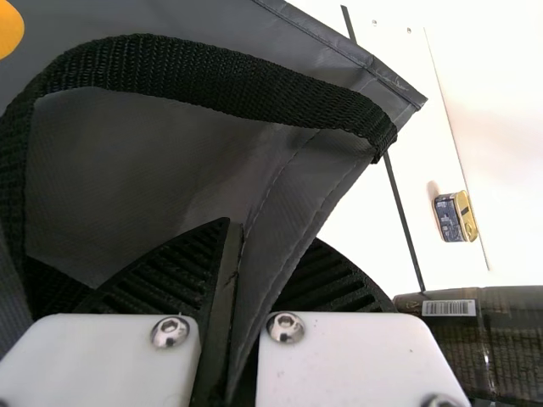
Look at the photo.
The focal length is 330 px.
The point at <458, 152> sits 74 centimeters from the camera.
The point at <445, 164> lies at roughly 70 centimeters from the camera.
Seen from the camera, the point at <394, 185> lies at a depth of 57 centimeters.
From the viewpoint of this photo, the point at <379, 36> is 61 centimeters away.
